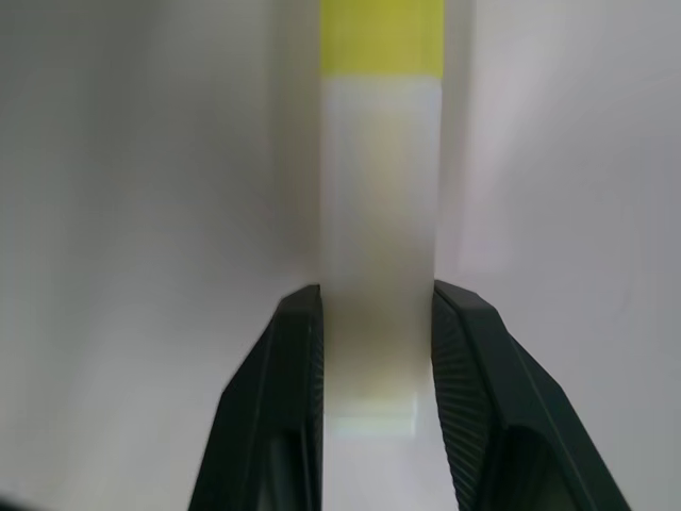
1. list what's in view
Two gripper fingers, a long slim item held between them, and a plain surface behind.
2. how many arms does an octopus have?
Eight
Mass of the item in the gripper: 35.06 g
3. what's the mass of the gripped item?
35.06 g
4. Depth to the spot at (451, 441), please.
Looks like 0.073 m.
5. Looking at this photo, what's the depth of the point located at (381, 214)?
Estimated at 0.082 m.
6. Which of the spot at (450, 462) and the spot at (487, 160) is the camera farther from?
The spot at (487, 160) lies farther out.
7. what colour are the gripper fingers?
Black
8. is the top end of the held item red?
No, it's yellow
